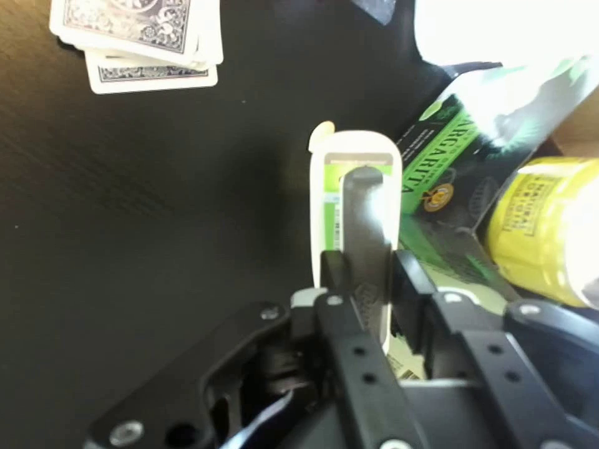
> Tell me: the spot at <132, 58> or the brush at pixel <362, 209>, which is nearer the camera?
The brush at pixel <362, 209> is closest.
> Tell me: the carton at pixel <440, 153> or the spot at <554, 319>, which is nearer the camera?
The spot at <554, 319> is closest.
> Tell me: the spot at <151, 240> or the spot at <550, 98>, which is nearer the camera?
The spot at <550, 98> is closest.
> Tell me: the spot at <52, 155> or the spot at <314, 105>, which is nearer the camera?
The spot at <52, 155> is closest.
> Please report the distance between the lens and the spot at <123, 93>. I need it in inches.
Depth: 9.0 inches.
> Please estimate how far the spot at <314, 105> lies from the spot at <550, 98>. I need it in inches.
Best guess: 4.8 inches.
> Roughly how far is the brush at pixel <362, 209> from the carton at pixel <440, 153> in the actual scene (inches)?
Best guess: 3.8 inches.
> The spot at <123, 93> to the spot at <132, 58>, how far (inches)?
Just about 0.7 inches.
